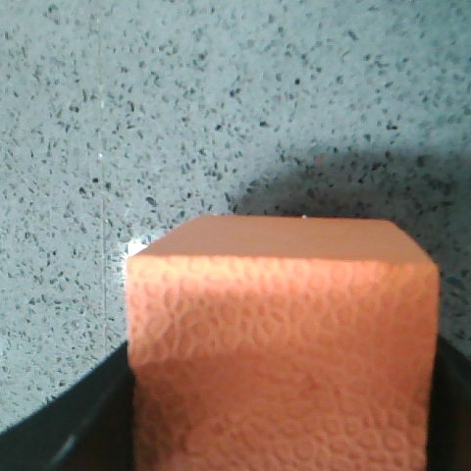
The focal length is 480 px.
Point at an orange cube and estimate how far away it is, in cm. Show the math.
Position in the image: (283, 333)
Endpoints: (129, 343), (435, 343)
Size in the image = 435 - 129 = 306 px
True size ~ 5.8 cm
Depth = focal length * true size / size in the image = 480 * 5.8 / 306 = 9.1 cm
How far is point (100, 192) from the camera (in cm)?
17.7
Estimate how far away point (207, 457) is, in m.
0.093
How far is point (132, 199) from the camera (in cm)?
17.4
